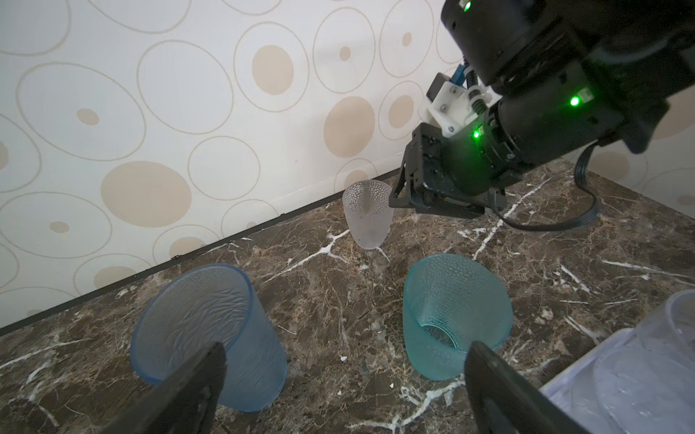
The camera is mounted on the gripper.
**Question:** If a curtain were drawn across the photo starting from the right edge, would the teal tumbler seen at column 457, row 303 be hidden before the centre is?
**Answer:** Yes.

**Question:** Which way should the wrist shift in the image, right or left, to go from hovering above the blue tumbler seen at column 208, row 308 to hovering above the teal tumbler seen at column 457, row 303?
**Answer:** Right.

